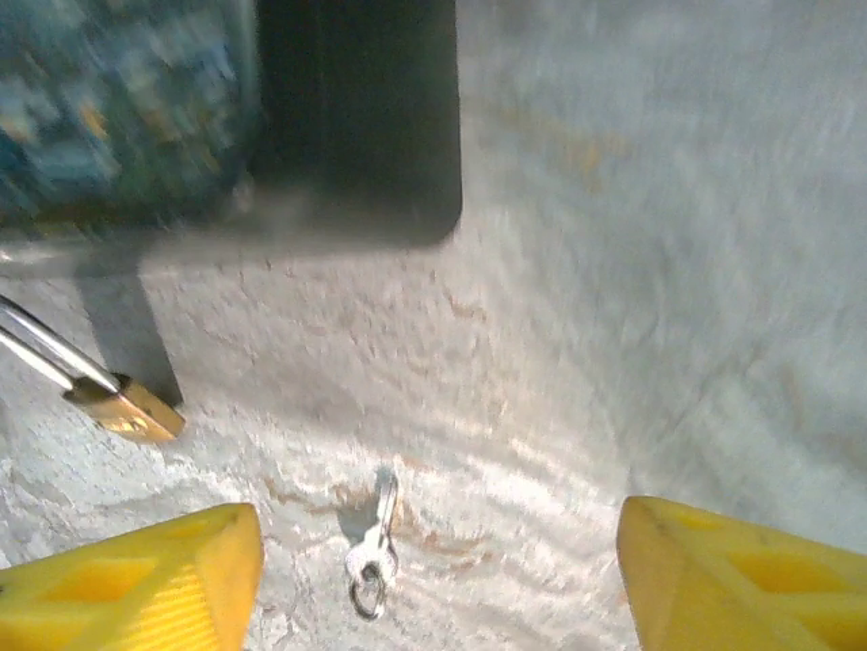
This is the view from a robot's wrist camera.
Input: Is my hand nearer to the small silver key at (373, 547) or to the padlock at (126, 404)?
Output: The small silver key
